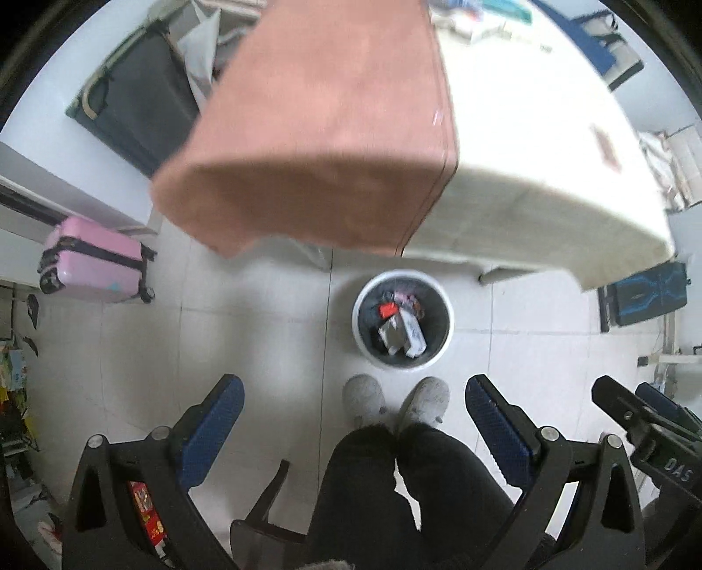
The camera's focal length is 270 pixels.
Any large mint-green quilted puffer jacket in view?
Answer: no
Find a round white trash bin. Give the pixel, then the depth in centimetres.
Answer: (367,351), 61.1cm
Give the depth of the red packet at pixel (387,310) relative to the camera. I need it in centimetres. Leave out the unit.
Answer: 71.9
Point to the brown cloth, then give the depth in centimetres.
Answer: (316,123), 19.3cm
